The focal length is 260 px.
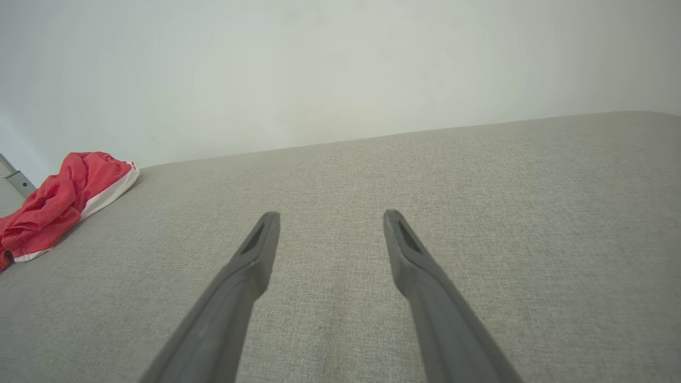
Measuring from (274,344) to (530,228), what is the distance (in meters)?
0.204

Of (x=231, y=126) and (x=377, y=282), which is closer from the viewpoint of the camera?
(x=377, y=282)

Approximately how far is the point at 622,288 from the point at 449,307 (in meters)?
0.163

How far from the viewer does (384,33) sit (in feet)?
1.543

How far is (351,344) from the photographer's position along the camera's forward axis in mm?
161

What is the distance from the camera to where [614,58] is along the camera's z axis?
41.5 centimetres

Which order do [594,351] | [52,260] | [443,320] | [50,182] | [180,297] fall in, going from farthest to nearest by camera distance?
[50,182], [52,260], [180,297], [594,351], [443,320]

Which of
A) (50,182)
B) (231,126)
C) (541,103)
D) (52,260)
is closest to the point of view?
(52,260)

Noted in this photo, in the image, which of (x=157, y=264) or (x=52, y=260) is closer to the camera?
(x=157, y=264)

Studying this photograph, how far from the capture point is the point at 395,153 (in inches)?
13.57

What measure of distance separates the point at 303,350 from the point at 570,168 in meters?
0.288

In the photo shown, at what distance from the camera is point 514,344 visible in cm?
14.2

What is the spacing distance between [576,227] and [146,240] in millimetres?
411

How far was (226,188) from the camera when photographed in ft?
1.163

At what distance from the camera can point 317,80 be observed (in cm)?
54.2

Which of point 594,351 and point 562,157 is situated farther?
point 562,157

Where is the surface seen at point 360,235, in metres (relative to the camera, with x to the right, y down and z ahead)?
(0.016, 0.020, 0.226)

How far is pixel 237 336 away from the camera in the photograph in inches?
2.73

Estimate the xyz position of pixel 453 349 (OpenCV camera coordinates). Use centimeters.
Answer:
(2.6, 3.2, 6.0)

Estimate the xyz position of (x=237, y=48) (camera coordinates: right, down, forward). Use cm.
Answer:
(-21.7, -34.1, 53.3)

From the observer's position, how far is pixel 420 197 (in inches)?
9.89

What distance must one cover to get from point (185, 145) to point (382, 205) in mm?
677

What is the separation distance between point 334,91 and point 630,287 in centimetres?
53.4
